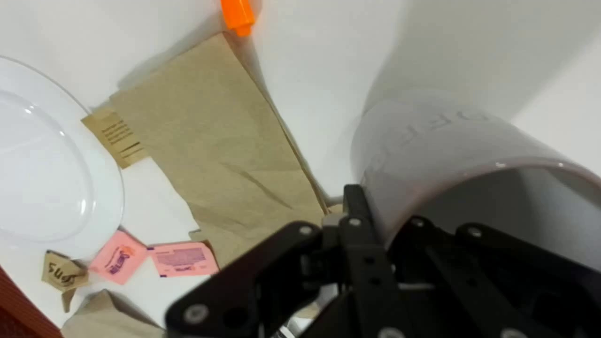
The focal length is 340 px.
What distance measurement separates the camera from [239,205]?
0.27 meters

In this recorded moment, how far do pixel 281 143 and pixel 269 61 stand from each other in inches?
2.18

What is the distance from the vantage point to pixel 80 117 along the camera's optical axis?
0.841 feet

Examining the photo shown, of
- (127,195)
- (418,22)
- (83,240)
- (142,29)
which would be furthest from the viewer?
(83,240)

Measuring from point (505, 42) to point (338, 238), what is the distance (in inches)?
6.29

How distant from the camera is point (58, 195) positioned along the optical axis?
287 millimetres

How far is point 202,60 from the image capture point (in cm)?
21.6

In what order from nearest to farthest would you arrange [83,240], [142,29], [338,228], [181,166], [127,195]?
[338,228], [142,29], [181,166], [127,195], [83,240]

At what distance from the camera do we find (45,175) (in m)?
0.28

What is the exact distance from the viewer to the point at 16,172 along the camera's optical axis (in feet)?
0.93

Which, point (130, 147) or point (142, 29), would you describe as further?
point (130, 147)

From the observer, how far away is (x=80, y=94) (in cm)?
25.1

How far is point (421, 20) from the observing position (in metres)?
0.20

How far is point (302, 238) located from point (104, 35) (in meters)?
0.21

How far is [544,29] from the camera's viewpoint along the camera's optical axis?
193mm

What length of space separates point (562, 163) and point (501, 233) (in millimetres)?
29

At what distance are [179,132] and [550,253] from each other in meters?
0.22

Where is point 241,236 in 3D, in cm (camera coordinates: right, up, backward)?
(-4.9, -5.3, -27.3)

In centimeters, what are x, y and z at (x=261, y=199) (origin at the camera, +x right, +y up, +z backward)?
(-3.1, -2.2, -26.0)

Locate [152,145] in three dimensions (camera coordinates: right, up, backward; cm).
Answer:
(-11.1, 1.8, -25.4)

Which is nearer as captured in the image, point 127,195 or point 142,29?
point 142,29

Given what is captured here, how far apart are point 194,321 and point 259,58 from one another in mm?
176

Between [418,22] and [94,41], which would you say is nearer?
[418,22]
